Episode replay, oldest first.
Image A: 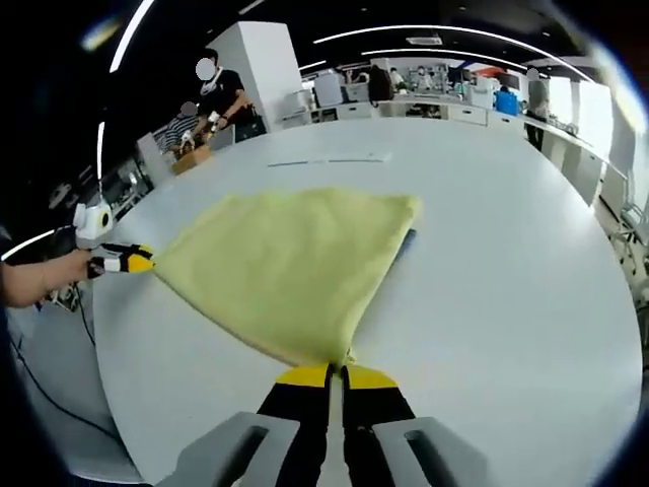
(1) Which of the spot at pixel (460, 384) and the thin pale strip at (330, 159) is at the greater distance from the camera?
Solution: The thin pale strip at (330, 159) is further.
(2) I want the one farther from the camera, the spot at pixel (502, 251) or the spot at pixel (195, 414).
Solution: The more distant is the spot at pixel (502, 251).
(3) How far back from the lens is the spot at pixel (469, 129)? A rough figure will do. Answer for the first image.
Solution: I'd estimate 514mm.
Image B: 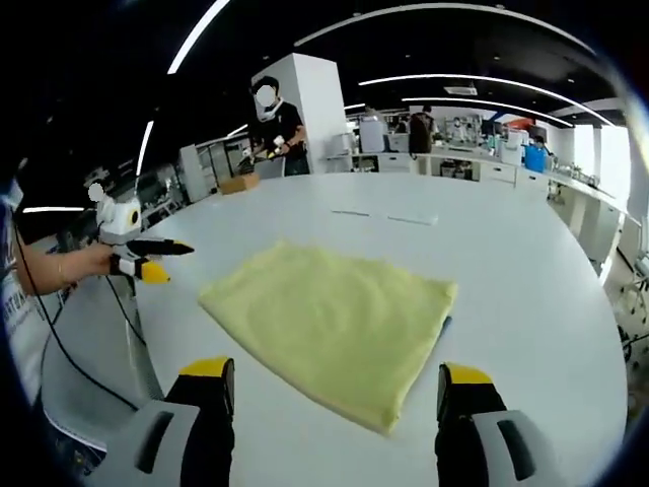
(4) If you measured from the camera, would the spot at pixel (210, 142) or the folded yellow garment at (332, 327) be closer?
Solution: The folded yellow garment at (332, 327) is in front.
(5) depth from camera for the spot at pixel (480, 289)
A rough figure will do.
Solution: Close to 258mm.
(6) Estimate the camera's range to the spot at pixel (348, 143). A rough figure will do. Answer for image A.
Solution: It's roughly 497mm from the lens.
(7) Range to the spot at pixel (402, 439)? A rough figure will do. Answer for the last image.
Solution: 123mm, roughly.
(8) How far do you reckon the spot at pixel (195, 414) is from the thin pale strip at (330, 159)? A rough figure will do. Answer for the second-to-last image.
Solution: Best guess: 468mm.
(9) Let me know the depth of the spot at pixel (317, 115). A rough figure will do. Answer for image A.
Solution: It's roughly 2313mm from the lens.
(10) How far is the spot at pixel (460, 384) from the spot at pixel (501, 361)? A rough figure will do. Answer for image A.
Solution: Roughly 34mm in a straight line.
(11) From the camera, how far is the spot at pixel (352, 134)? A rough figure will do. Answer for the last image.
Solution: About 2421mm.
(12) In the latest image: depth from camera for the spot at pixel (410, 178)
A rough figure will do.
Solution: 881mm or so.
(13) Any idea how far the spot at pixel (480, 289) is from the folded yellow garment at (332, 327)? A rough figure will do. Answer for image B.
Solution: Close to 218mm.
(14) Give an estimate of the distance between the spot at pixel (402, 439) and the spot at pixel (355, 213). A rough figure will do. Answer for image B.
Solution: Straight line: 533mm.
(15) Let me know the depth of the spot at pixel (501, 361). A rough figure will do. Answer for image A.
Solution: Approximately 98mm.
